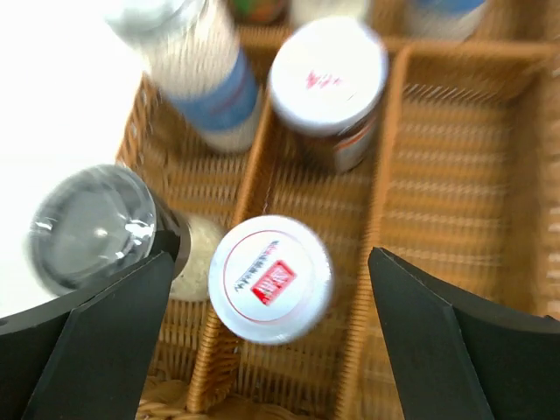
How far into the scene is the surface at <535, 264>, counting from the camera?
=> 18.8cm
If I'm looking through this camera, how far away is the short white-lidded jar located at <270, 278>?
=> 16.5cm
Quick one: depth of the surface at <304, 143>?
=> 22.2cm
Looking at this photo, what's the depth of the surface at <449, 43>?
=> 22.4cm
Depth-wise, how much farther is the surface at <347, 109> than the surface at <132, 338>?
=> 7.5cm
The surface at <235, 131>: more than 60cm from the lens or not?
=> No
